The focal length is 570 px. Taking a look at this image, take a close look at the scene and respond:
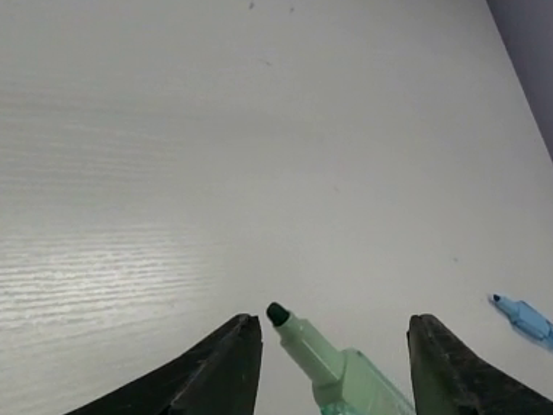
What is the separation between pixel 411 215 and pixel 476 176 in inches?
5.47

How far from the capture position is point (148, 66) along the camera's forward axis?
0.37m

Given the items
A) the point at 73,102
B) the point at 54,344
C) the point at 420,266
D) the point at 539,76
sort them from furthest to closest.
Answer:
the point at 539,76, the point at 420,266, the point at 73,102, the point at 54,344

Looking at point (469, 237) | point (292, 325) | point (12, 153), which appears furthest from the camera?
point (469, 237)

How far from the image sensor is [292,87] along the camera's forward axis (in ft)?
1.46

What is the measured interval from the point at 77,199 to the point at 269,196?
0.408 ft

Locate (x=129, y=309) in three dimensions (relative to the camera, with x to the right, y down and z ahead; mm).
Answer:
(-73, 52, 293)

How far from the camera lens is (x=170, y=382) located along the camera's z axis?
3.81 inches

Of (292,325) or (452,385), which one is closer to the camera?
(452,385)

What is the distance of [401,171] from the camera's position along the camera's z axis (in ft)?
1.61

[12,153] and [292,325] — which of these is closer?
[292,325]

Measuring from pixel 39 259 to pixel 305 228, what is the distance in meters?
0.17

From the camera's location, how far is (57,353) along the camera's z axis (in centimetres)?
26.4

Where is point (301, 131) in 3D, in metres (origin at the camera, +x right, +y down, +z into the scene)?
(0.019, -0.056, 0.429)

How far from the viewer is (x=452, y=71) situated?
630mm

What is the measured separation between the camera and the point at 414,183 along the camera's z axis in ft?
1.62

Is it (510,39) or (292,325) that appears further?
(510,39)

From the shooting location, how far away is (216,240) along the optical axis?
34.3 centimetres

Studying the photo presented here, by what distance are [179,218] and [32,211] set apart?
0.08 m

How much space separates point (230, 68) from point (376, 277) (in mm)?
180

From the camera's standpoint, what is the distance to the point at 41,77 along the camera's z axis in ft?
1.05

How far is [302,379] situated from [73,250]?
0.482ft

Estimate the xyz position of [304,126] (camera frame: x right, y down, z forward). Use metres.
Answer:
(0.022, -0.060, 0.433)
